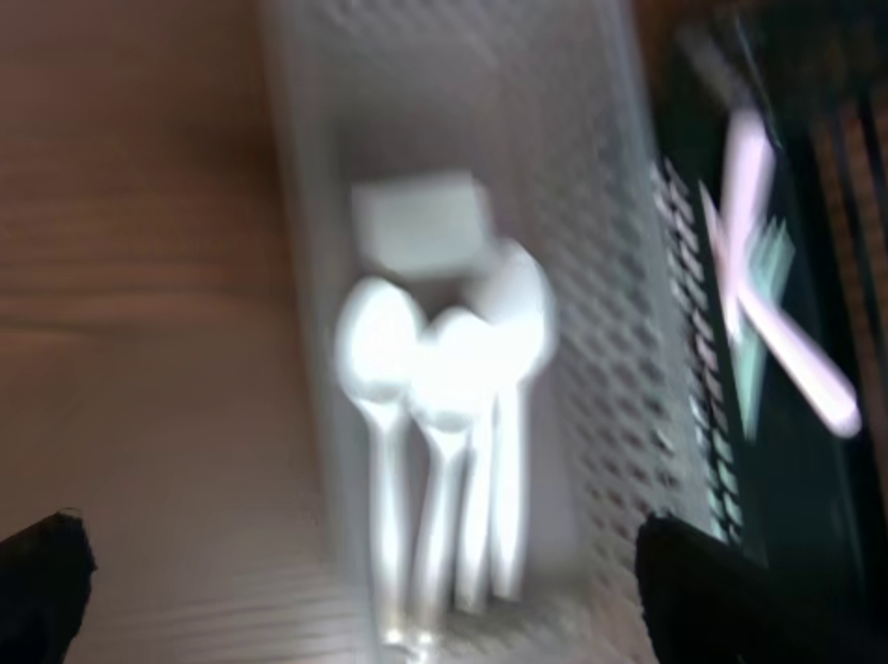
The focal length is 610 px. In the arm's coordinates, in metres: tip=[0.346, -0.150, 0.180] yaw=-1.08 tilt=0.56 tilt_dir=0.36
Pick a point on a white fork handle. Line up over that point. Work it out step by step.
White fork handle: at (812, 371)
Going straight down, the gripper lands at: (320, 447)
Offset right in the picture ≈ 0.235 m
Offset up in the picture ≈ 0.039 m
Picture right, in the arm's axes = (cos(yaw), sin(yaw)) = (cos(-1.08), sin(-1.08)) = (0.471, -0.882)
Picture up, in the arm's axes = (-sin(yaw), cos(yaw)) = (0.882, 0.471)
Move = offset right × picture right + offset up × picture up = 0.235 × (0.471, -0.882) + 0.039 × (0.882, 0.471) = (0.145, -0.189) m
Goal = tip + move = (0.346, -0.150) + (0.145, -0.189) = (0.491, -0.339) m
Distance to move = √(0.145² + (-0.189)²) = 0.238 m
Lined up before moving (within 0.02 m)? 0.238 ≥ 0.02, so no
